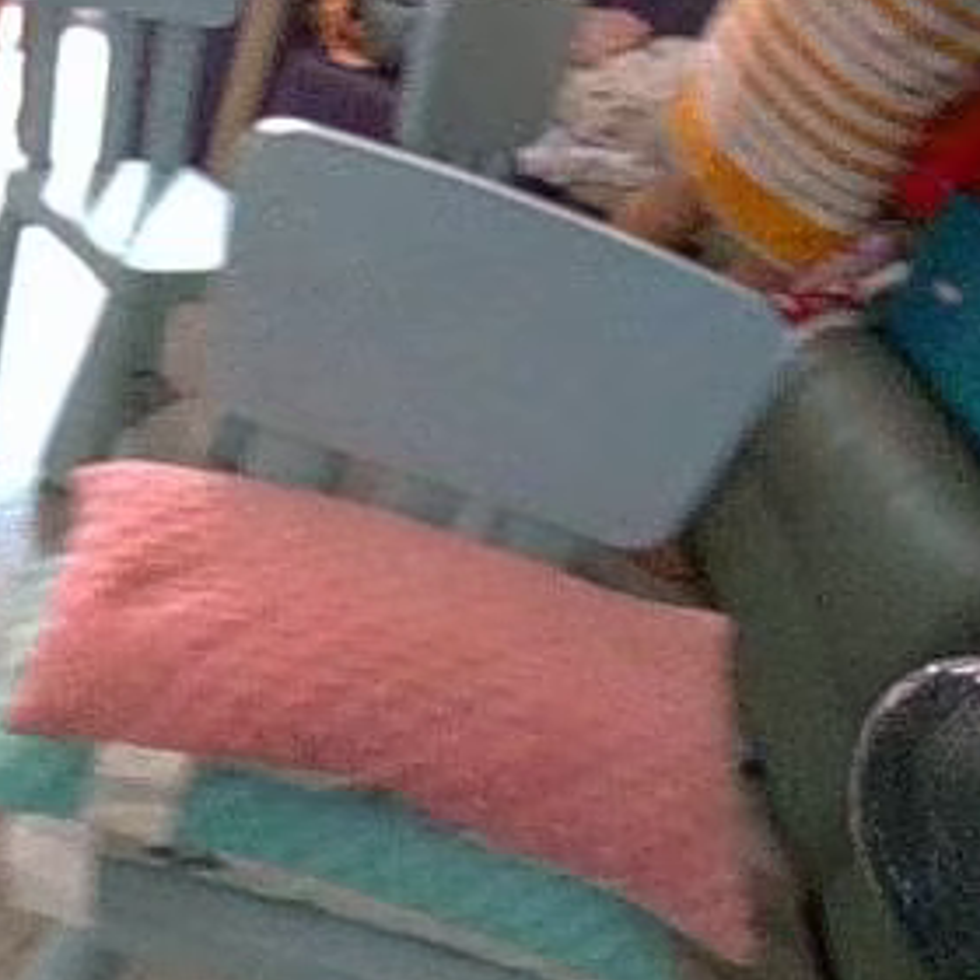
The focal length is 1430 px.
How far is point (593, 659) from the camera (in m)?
0.850
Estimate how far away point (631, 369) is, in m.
0.918
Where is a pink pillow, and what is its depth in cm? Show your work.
Pixel: (243, 621)
Edges: (63, 574), (737, 790)
Size in pixels = √((737 - 63)² + (790 - 574)²) = 708 px
Physical size ≈ 40.6 cm
Distance from the camera = focal length · physical size / size in pixels = 1430 · 40.6 / 708 = 82.0 cm
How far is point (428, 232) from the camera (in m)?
0.884
